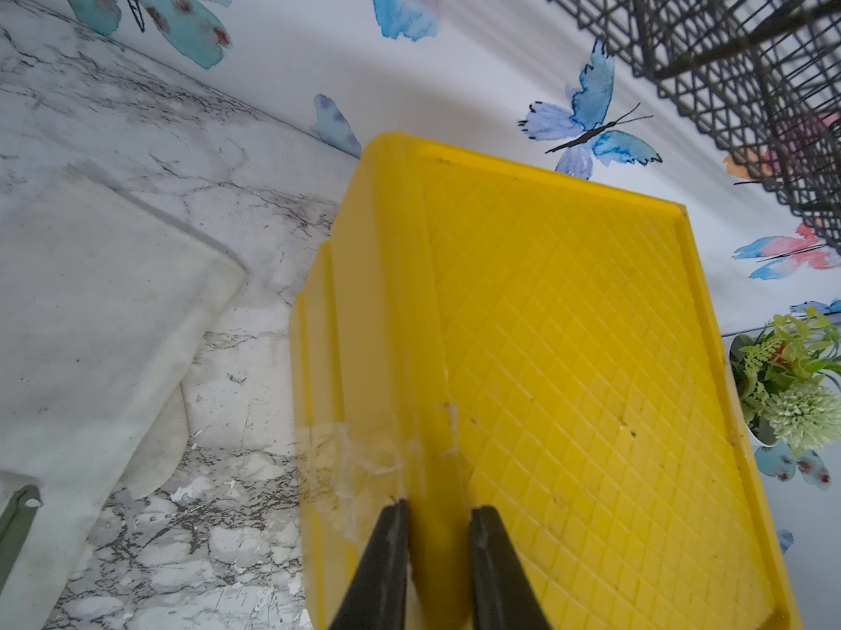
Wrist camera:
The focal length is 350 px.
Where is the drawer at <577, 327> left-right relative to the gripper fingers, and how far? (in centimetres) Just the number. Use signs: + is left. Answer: -5.5
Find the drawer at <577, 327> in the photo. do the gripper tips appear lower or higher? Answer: lower
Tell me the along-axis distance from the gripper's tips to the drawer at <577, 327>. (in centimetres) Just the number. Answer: 5.7
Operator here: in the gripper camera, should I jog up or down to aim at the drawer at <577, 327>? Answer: up
